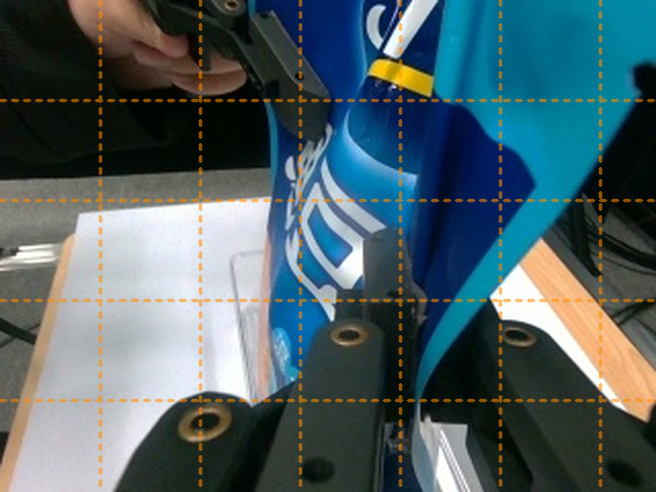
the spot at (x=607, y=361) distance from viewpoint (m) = 0.446
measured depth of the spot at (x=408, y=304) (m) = 0.075
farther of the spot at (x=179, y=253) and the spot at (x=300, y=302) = spot at (x=179, y=253)
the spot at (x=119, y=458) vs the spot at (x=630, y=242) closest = spot at (x=119, y=458)
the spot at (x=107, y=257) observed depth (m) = 0.512
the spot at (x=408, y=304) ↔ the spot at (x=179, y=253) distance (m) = 0.481
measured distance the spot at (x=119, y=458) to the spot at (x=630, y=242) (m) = 1.675
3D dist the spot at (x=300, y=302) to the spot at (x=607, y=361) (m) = 0.434
